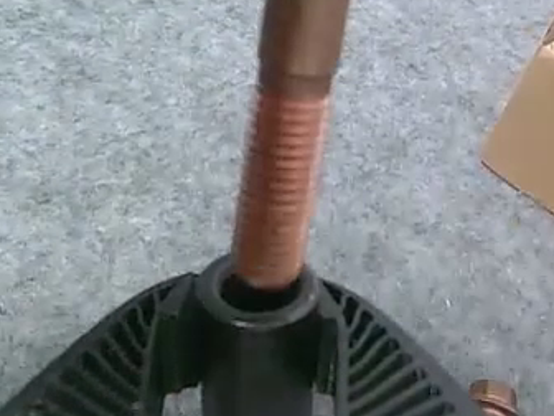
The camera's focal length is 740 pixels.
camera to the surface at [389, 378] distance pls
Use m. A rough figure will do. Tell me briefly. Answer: I'd say 0.10 m.
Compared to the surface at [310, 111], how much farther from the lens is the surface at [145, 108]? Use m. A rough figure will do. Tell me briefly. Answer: Close to 0.21 m.
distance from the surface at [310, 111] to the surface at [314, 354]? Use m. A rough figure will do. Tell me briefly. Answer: About 0.04 m, straight-line.
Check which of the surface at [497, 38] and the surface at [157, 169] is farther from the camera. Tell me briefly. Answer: The surface at [497, 38] is further.
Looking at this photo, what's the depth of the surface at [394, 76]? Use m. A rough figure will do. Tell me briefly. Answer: That's 0.34 m.
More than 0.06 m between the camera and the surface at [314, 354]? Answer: Yes.
